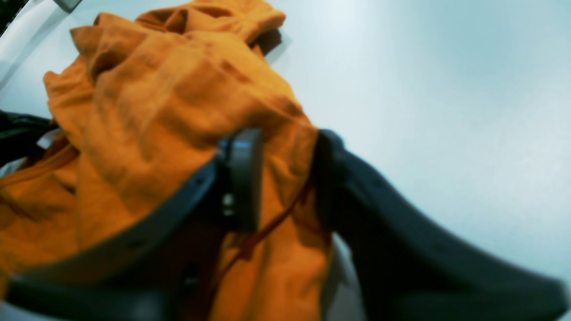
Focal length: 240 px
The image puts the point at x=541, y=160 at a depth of eleven centimetres.
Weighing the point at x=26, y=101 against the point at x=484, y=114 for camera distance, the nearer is the point at x=484, y=114.
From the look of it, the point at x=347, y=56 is seventeen centimetres from the camera.
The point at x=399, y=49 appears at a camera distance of sixteen centimetres.
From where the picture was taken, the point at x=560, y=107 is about eleven centimetres away.
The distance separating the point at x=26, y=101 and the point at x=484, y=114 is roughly fifty-four centimetres.
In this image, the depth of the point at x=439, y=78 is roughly fourteen centimetres.
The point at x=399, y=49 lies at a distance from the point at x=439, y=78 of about three centimetres.
